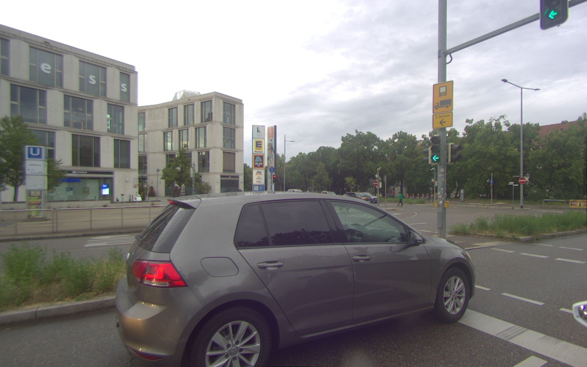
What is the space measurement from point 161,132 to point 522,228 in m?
56.0

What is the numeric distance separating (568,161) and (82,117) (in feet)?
219

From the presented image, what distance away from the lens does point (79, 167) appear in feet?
109

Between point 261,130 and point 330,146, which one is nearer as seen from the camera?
point 261,130

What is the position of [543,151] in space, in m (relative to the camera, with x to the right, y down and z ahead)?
(34.11, -4.56, 41.49)

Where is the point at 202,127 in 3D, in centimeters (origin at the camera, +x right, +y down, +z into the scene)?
(-1652, -977, 5314)

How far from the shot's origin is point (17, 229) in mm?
12064

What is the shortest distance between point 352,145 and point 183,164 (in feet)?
145

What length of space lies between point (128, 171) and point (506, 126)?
61.8 meters

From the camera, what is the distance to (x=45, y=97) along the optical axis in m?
30.8

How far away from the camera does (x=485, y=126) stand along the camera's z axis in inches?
1911

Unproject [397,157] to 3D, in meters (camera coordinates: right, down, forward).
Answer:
(21.58, -5.81, 63.80)

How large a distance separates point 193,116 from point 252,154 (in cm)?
1772

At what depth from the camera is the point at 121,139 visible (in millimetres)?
37137

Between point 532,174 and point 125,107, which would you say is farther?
point 532,174

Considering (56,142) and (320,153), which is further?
(320,153)

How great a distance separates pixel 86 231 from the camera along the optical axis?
37.8 ft

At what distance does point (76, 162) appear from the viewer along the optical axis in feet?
109

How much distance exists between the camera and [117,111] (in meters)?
39.5

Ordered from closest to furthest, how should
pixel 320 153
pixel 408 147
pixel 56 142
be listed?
pixel 56 142 → pixel 408 147 → pixel 320 153

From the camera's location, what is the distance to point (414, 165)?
192 ft

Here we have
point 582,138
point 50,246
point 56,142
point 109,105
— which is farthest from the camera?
point 582,138

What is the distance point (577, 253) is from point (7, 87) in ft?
136
